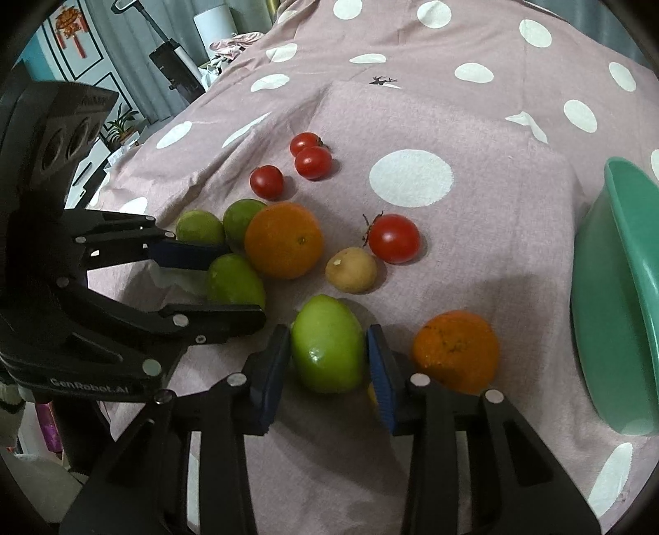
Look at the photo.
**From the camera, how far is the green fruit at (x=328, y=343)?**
10.4 cm

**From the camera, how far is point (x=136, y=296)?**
14.6 cm

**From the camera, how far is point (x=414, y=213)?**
16.7 cm

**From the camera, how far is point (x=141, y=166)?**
29.1 cm

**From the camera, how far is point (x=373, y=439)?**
9.4 cm

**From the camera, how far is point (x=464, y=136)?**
18.5 cm

